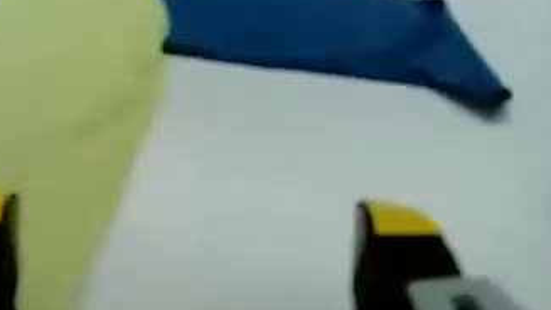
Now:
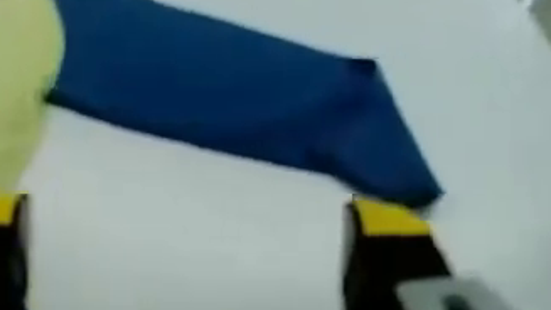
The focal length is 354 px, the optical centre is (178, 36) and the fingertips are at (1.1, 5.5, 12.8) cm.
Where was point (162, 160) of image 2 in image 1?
[285, 89]
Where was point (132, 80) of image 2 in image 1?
[241, 26]
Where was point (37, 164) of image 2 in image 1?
[165, 109]
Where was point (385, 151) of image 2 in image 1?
[462, 65]
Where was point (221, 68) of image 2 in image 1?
[315, 10]
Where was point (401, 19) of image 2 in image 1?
out of view
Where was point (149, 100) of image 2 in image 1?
[263, 40]
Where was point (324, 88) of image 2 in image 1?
[403, 23]
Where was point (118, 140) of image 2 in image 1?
[246, 76]
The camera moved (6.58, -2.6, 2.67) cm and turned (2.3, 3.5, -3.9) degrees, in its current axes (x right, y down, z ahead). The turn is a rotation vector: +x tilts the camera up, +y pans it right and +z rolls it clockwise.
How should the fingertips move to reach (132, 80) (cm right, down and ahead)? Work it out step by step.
Same point in image 1: (241, 26)
Lens distortion: small
With the camera's turn undone = (241, 26) rotated by (-2.3, -3.5, 3.9) degrees = (219, 44)
Disparity in x = 219 - 132 = 87 px
Pixels from centre = 219 - 178 = 41 px
Depth = (focal length × move right - pixels from centre × move ahead) / disparity = (354 × 6.58 - 41 × 2.67) / 87 = (2329.32 - 109.47) / 87 = 2219.85 / 87 = 25.5 cm
Right of the camera = (x - centre x) × depth / focal length = (132 - 178) × 25.5 / 354 = -3.3 cm
Down from the camera = (y - centre y) × depth / focal length = (80 - 36) × 25.5 / 354 = 3.2 cm
Offset = (right, down, depth) - fingertips = (-3.3, 3.2, 25.5) - (1.1, 5.5, 12.8) = (-4.4, -2.3, 12.7) cm
Between the fingers? no
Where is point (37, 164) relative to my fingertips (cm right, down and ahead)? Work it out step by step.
Same point in image 1: (165, 109)
Lens distortion: too large to triangulate
Depth ≈ 20.0 cm
Right of the camera ≈ -8.8 cm
Down from the camera ≈ 8.0 cm
Offset = (right, down, depth) - fingertips = (-8.8, 8.0, 20.0) - (1.1, 5.5, 12.8) = (-9.9, 2.5, 7.2) cm
Between the fingers? no
